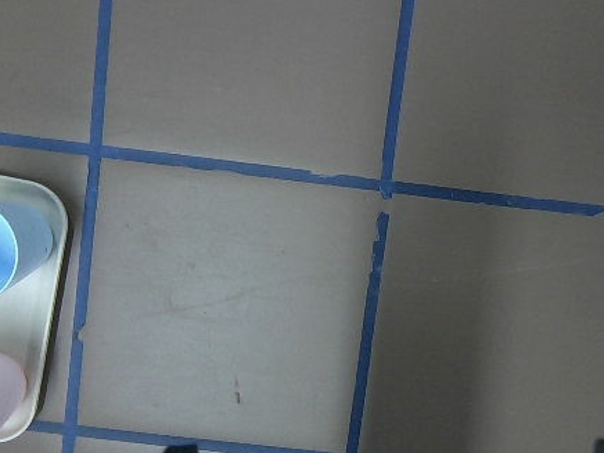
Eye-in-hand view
### Depth estimate for point [351, 255], please. Tell me briefly.
Point [351, 255] sits about 53.4 cm away.

### What is the Euclidean distance between point [491, 269] and point [399, 0]? Tell me briefly.
Around 23.2 cm, point to point.

### Looking at this photo, what's the depth of point [33, 449]? Tell me briefly.
Maybe 56.4 cm.

